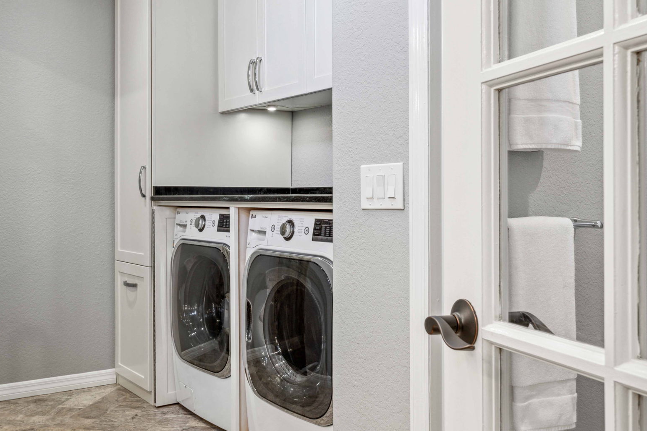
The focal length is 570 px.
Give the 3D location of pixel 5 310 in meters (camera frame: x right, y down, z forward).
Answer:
(-1.72, 0.51, 3.01)

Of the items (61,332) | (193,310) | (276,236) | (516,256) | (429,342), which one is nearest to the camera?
(516,256)

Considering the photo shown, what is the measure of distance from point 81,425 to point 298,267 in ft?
4.77

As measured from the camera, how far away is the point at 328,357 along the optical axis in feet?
6.17

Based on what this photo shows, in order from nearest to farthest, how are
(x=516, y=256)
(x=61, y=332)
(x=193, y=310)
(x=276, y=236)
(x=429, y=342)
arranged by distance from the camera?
(x=516, y=256) < (x=429, y=342) < (x=276, y=236) < (x=193, y=310) < (x=61, y=332)

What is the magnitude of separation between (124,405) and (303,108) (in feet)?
6.05

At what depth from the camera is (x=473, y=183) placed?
0.90 meters

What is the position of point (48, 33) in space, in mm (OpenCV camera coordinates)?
(-1529, -1015, 3081)

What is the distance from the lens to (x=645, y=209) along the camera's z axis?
25.7 inches

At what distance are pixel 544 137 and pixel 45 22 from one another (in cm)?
308

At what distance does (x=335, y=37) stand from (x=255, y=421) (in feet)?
5.03

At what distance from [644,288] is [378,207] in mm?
665

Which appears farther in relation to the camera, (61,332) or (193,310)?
(61,332)

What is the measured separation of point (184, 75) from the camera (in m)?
2.98

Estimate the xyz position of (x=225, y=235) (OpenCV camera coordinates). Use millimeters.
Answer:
(-410, 84, 2359)

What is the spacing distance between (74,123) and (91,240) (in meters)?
0.67

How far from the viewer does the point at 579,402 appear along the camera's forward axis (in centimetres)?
75

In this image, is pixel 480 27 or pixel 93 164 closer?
pixel 480 27

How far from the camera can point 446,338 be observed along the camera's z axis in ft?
3.11

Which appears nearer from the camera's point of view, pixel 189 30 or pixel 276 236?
pixel 276 236

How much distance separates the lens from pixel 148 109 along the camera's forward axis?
9.45 feet

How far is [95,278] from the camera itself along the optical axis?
128 inches

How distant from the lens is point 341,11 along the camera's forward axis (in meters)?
1.37
